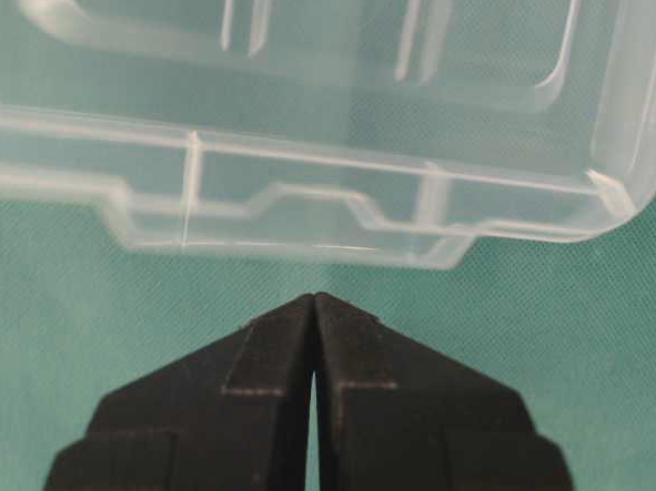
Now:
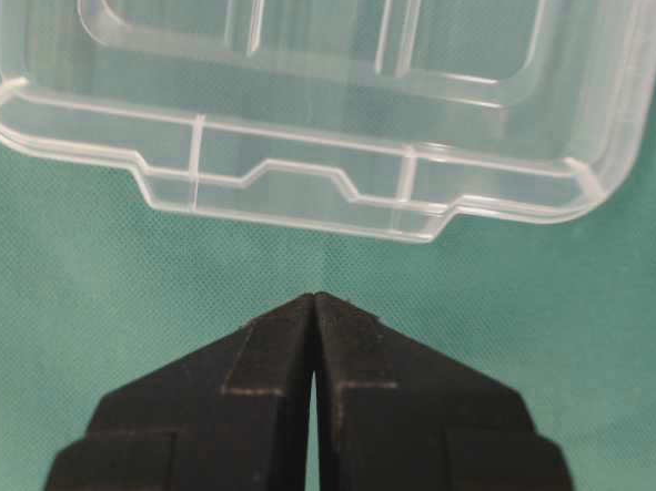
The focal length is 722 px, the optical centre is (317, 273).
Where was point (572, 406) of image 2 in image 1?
[593, 437]
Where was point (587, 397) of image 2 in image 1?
[610, 428]
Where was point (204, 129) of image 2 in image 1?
[201, 150]
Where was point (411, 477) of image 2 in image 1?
on the gripper
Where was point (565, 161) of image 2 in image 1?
[593, 177]
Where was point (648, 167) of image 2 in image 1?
out of view
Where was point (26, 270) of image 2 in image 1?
[11, 296]
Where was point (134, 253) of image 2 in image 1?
[127, 277]
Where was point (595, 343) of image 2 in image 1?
[618, 371]
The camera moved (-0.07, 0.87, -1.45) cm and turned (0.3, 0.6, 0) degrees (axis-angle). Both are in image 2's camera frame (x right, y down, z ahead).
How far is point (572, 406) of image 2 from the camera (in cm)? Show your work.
In image 1: (593, 437)
Lens distortion: small
With the camera's turn undone = (593, 437) rotated by (-0.3, -0.6, 0) degrees = (585, 440)
Shift in y = 440 - 406 = 34 px
Pixels from centre = 440 - 273 = 167 px
Depth = (focal length * move down - pixels from centre * move ahead) / shift = (722 * 0.87 - 167 * (-1.45)) / 34 = (628.14 - (-242.15)) / 34 = 870.29 / 34 = 25.6 cm
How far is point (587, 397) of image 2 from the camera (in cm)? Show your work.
In image 1: (610, 428)
Lens distortion: small
With the camera's turn undone = (610, 428) rotated by (-0.3, -0.6, 0) degrees = (602, 431)
Shift in y = 431 - 397 = 34 px
Pixels from centre = 431 - 273 = 158 px
Depth = (focal length * move down - pixels from centre * move ahead) / shift = (722 * 0.87 - 158 * (-1.45)) / 34 = (628.14 - (-229.1)) / 34 = 857.24 / 34 = 25.2 cm
